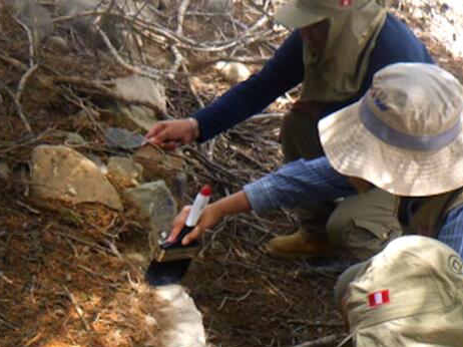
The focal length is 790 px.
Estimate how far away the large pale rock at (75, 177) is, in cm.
291.4
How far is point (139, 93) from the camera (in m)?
3.65
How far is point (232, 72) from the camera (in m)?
4.63
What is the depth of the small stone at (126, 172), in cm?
316.8
